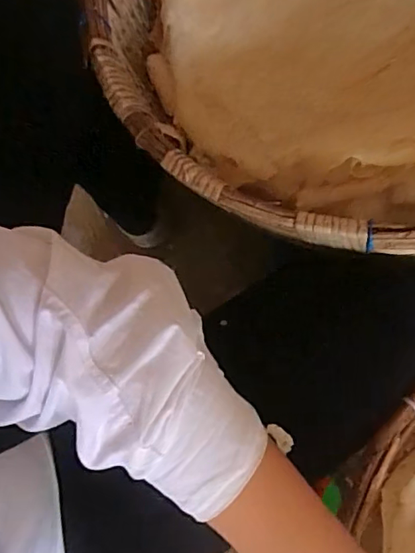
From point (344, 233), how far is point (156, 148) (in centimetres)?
21.0

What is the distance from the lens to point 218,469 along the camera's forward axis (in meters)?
0.290

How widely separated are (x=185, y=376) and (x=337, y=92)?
49.4 centimetres

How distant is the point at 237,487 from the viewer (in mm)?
291

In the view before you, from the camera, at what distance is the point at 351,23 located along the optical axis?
26.68 inches

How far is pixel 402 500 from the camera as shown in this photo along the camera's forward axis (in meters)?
0.441

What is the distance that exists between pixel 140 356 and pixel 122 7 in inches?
21.60

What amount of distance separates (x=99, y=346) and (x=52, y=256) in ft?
0.181

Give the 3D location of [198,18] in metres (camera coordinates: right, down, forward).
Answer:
(-0.007, -0.348, 0.681)

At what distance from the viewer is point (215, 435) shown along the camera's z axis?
290 mm

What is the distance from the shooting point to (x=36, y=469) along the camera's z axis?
404 mm

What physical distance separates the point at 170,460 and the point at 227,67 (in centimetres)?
55.5

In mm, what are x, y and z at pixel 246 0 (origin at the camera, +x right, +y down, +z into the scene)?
(60, -398, 710)

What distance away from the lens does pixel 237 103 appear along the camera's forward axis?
25.74 inches

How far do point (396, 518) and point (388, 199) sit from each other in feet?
1.032

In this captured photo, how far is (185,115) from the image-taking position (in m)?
0.640

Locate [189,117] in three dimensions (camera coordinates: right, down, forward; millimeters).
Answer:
(-17, -200, 638)

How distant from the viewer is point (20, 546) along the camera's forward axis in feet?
1.290
